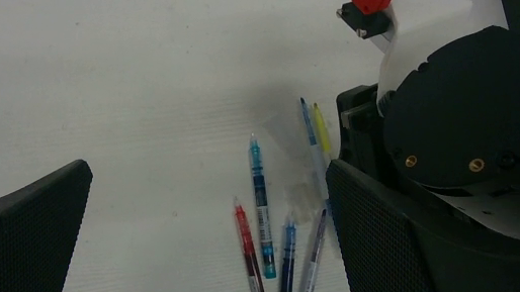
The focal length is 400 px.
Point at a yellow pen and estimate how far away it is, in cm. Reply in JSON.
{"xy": [322, 131], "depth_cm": 35.5}
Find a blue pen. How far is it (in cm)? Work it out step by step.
Position in the image: (256, 162)
Edges: (252, 134), (270, 278)
Size in the image = √((270 - 252)² + (278 - 134)²) = 145 px
Physical size ≈ 12.2 cm
Depth = focal length · physical size / size in the image = 400 · 12.2 / 145 = 33.7 cm
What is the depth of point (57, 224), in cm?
12.1
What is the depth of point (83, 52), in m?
0.35
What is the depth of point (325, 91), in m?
0.37
